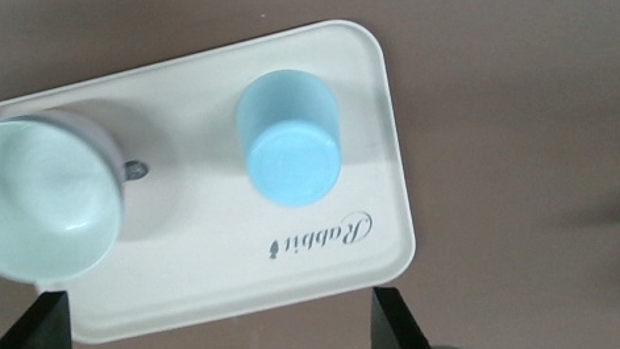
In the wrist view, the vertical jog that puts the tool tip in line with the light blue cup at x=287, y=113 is 4.7cm up.
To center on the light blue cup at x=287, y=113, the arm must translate right.
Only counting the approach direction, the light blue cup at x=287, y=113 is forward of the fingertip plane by 12.6cm.
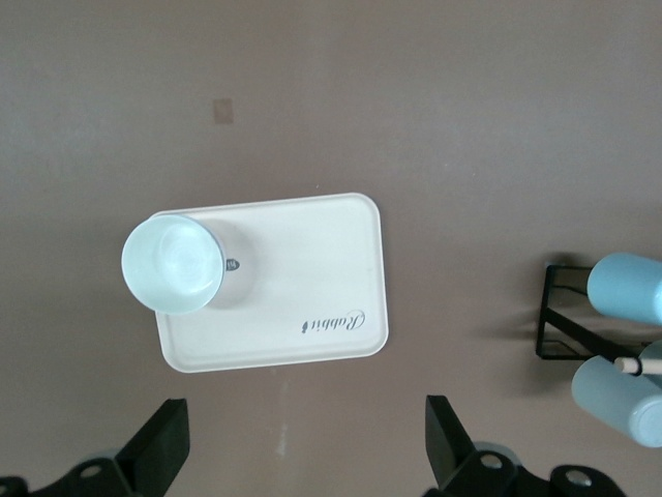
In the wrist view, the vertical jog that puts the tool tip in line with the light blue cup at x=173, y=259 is 2.4cm up.
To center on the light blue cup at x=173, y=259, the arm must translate left.
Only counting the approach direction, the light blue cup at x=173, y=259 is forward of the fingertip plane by 34.7cm.
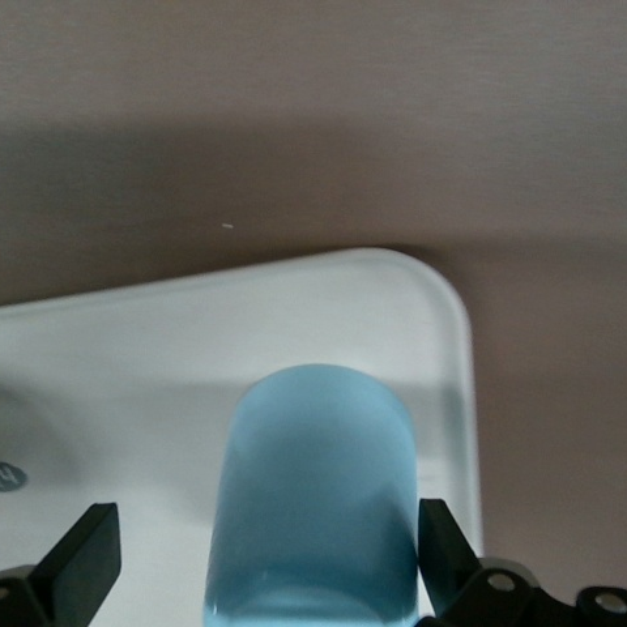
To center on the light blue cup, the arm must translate right.
